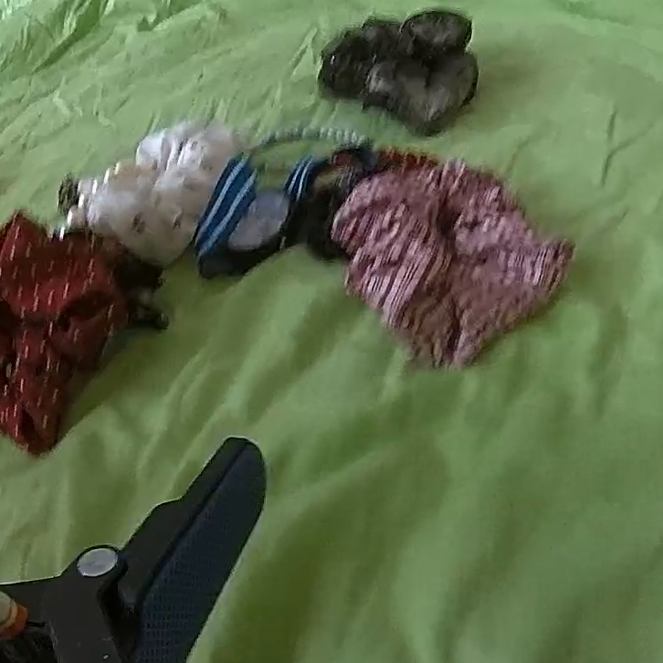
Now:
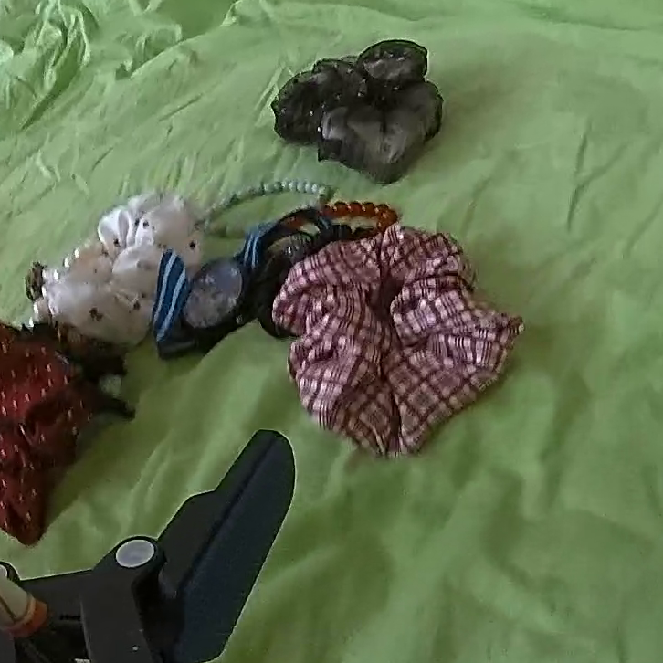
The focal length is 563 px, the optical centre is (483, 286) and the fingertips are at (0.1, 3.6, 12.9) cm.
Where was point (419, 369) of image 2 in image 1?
[480, 281]
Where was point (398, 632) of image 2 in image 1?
[459, 529]
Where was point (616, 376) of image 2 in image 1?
[654, 309]
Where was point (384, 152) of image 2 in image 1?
[426, 108]
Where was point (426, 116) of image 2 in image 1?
[466, 81]
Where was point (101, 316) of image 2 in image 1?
[143, 227]
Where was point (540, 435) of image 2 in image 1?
[587, 353]
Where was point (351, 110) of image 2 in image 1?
[399, 65]
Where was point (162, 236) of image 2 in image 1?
[209, 159]
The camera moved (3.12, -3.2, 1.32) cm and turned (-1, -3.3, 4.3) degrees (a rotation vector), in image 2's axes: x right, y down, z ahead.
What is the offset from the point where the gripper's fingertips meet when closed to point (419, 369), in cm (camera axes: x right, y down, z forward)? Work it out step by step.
In image 1: (480, 281)
Lens distortion: small
Without the rotation = (480, 281) rotated by (1, 3.3, -4.3) degrees = (512, 270)
Parallax in y = 270 - 369 = -99 px
Pixels from centre = 270 - 286 = -16 px
Depth = (focal length * move down - pixels from centre * move ahead) / parallax = (563 * (-3.2) - (-16) * 1.32) / (-99) = (-1801.6 - (-21.12)) / (-99) = -1780.48 / (-99) = 18.0 cm
Right of the camera = (x - centre x) * depth / focal length = (419 - 483) * 18.0 / 563 = -2.0 cm
Down from the camera = (y - centre y) * depth / focal length = (369 - 286) * 18.0 / 563 = 2.7 cm
From the fingertips = (right, down, depth) - fingertips = (-2.0, 2.7, 18.0) - (0.1, 3.6, 12.9) = (-2.1, -0.9, 5.1) cm
Would closing now pinch that exact spot? no
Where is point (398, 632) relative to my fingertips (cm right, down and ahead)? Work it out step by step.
In image 1: (459, 529)
Lens distortion: too large to triangulate
Estimated depth ~ 13.7 cm
Right of the camera ~ -2.4 cm
Down from the camera ~ 9.8 cm
From the fingertips = (right, down, depth) - fingertips = (-2.4, 9.8, 13.7) - (0.1, 3.6, 12.9) = (-2.5, 6.2, 0.8) cm
Would closing now pinch that exact spot? no
